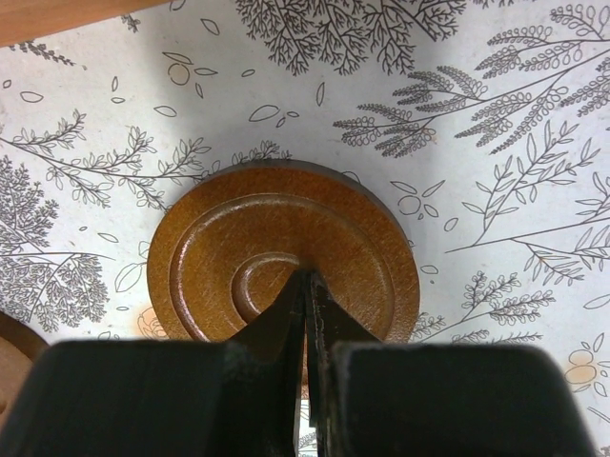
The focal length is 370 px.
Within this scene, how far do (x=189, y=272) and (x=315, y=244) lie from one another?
0.053 meters

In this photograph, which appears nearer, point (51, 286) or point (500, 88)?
point (500, 88)

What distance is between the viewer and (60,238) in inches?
6.35

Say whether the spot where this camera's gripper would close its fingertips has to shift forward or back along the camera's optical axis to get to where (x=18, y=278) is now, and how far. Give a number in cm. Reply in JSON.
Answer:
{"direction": "forward", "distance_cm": 2.4}

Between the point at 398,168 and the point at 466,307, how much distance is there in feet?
0.221

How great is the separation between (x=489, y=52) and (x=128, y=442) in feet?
0.440

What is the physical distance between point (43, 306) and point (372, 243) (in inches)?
6.32

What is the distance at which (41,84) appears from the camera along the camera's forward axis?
0.134 metres

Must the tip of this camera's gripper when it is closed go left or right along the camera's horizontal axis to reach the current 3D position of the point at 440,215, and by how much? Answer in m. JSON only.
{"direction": "right", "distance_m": 0.050}

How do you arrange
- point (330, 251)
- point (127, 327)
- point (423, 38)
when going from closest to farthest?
point (423, 38) < point (330, 251) < point (127, 327)

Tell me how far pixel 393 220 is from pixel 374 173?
1.8 centimetres

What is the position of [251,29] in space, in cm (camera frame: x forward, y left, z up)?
(12.0, 1.9, 6.6)

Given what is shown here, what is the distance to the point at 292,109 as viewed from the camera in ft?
0.424

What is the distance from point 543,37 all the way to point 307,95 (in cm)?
7.5

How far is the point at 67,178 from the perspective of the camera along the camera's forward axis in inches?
5.86

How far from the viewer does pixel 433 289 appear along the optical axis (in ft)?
0.503

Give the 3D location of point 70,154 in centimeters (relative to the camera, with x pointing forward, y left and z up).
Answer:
(14.4, 9.3, 3.1)

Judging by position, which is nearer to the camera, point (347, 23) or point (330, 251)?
point (347, 23)

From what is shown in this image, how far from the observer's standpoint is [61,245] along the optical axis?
16.3 centimetres

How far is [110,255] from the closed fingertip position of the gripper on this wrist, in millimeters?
87

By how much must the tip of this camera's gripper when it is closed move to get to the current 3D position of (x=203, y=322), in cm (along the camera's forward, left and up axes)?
(0.8, 4.4, -1.9)

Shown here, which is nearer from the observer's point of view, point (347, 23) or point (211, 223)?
point (347, 23)

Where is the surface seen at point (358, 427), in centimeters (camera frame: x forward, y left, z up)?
(3.0, -0.4, -1.6)

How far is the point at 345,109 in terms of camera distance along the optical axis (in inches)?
5.02

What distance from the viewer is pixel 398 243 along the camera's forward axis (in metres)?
0.132

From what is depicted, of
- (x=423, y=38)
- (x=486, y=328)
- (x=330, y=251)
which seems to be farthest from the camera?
(x=486, y=328)

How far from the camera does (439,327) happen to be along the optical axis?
0.160 metres
